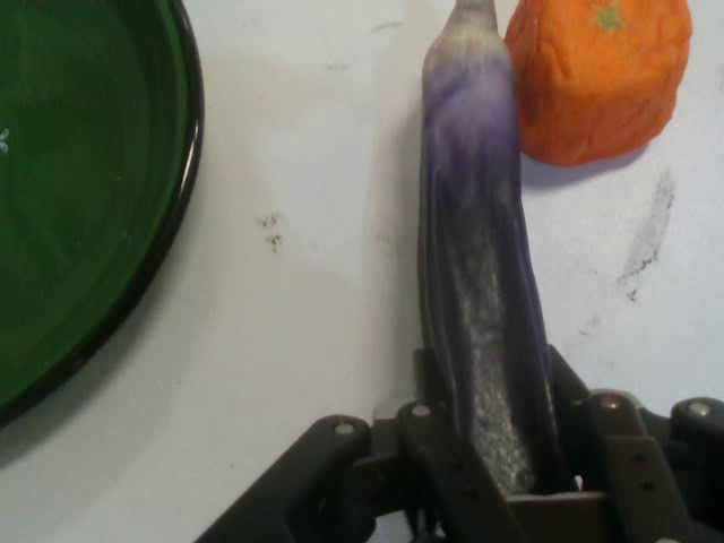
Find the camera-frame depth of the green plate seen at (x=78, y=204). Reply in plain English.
That's 9.6 inches.
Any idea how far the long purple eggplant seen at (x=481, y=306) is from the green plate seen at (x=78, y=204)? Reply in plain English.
The distance is about 6.0 inches.
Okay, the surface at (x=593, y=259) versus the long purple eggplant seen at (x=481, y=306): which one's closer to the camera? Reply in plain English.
Going with the long purple eggplant seen at (x=481, y=306).
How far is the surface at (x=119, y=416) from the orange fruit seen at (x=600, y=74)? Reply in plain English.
My estimate is 7.4 inches.
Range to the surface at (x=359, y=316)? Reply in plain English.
Looks like 9.3 inches.
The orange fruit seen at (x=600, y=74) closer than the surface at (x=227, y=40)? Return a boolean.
True
